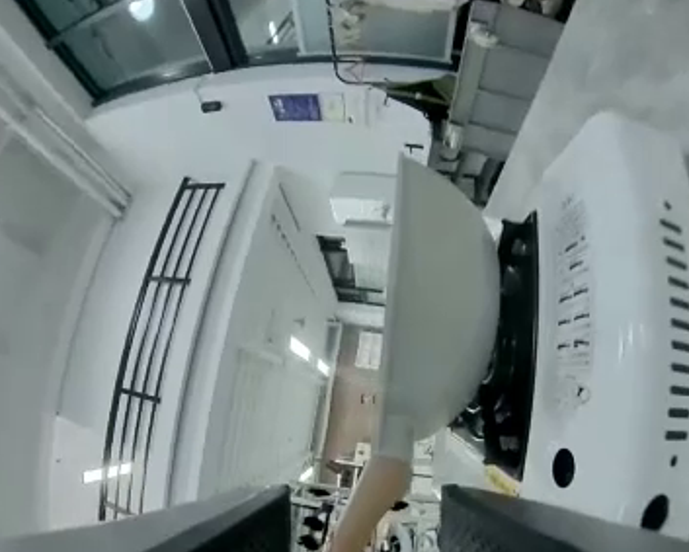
Which is at less depth: pixel column 512, row 108 or pixel column 141, row 408?
pixel column 512, row 108

Estimate, in the real 3D scene, the distance from pixel column 305, row 98 to pixel column 479, row 129. Measure in meters. Roughly is fine.
roughly 1.5 m

For my depth test, please say which of pixel column 479, row 129 and pixel column 305, row 98 is the farther object.
pixel column 305, row 98

In this image, is pixel column 295, row 92 over 4 m away from the camera? (Y/N)
N

pixel column 440, row 166 further than 4 m from cam
(Y/N)
N

Please tell me the depth of pixel column 338, row 196 as seen from the camera. Measure in meters. Roughly is fine.
roughly 3.3 m

